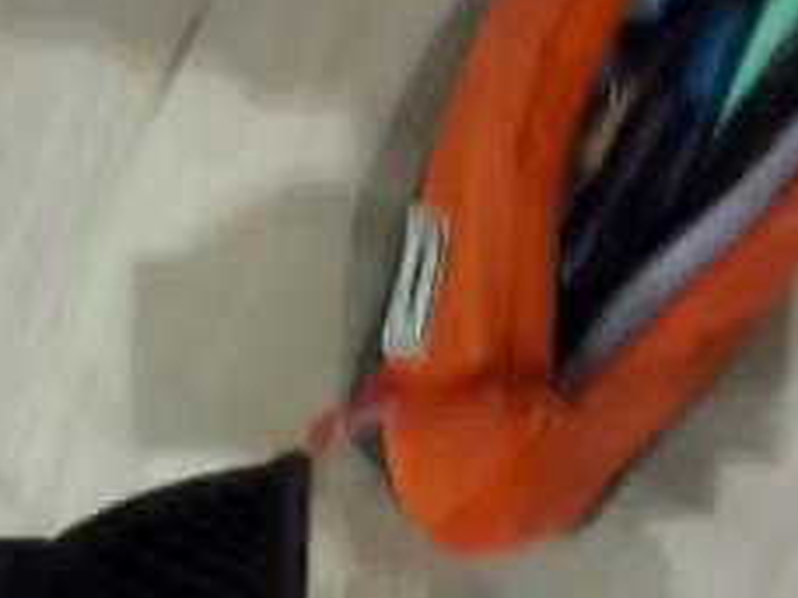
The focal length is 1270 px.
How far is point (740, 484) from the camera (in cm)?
37.8
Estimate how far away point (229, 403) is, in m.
0.373
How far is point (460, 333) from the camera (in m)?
0.299
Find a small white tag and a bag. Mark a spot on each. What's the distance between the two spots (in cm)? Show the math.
Small white tag: at (418, 278), depth ≈ 32.4 cm
Bag: at (544, 368), depth ≈ 27.6 cm
Difference across the image ≈ 3.4 cm
Depth difference = 32.4 - 27.6 = 4.8 cm
Distance = sqrt(difference across the image^2 + depth difference^2) = sqrt(3.4^2 + 4.8^2) = 5.9 cm
